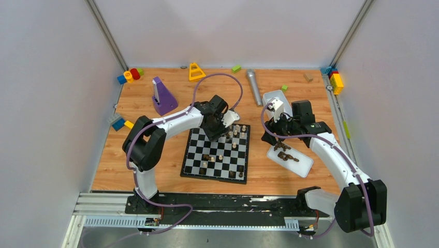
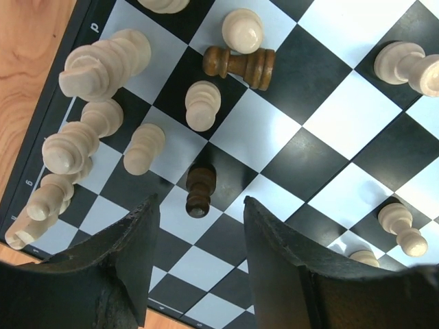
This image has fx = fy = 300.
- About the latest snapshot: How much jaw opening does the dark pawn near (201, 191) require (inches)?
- around 0.5 in
